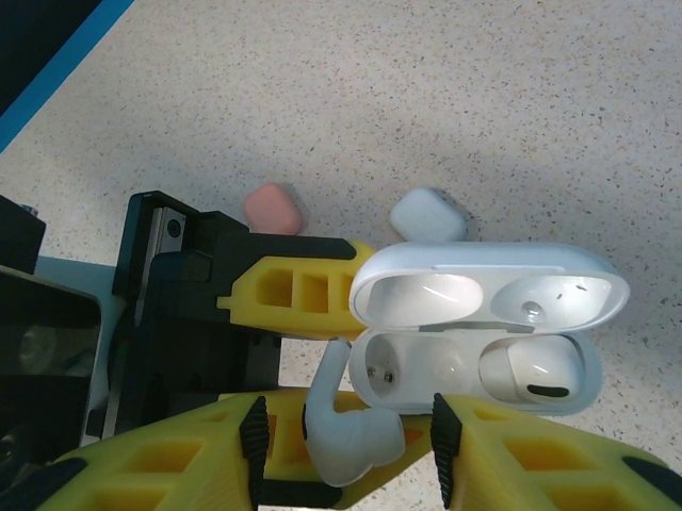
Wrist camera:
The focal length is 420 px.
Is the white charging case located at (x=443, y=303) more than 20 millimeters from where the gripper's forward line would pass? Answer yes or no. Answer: Yes
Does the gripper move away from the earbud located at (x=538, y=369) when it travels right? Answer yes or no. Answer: No
